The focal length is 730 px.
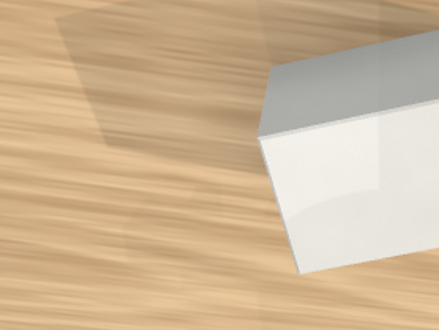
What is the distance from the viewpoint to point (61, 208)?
0.326m

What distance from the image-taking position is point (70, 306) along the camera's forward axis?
35.0 centimetres

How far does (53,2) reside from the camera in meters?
0.286

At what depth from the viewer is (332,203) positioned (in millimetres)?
230

